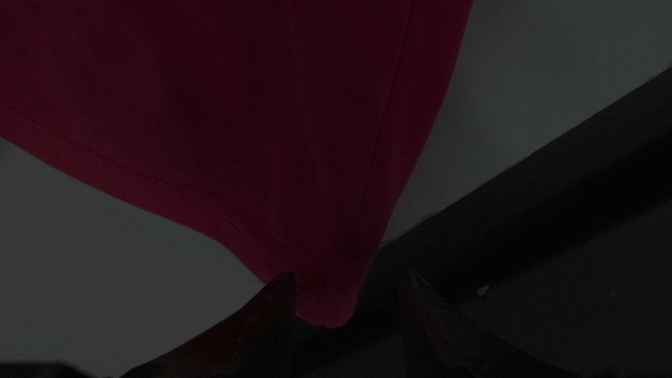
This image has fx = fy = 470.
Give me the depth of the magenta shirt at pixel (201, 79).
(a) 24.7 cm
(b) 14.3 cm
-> (b) 14.3 cm
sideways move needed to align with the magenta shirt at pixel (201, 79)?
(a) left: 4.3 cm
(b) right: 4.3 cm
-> (a) left: 4.3 cm
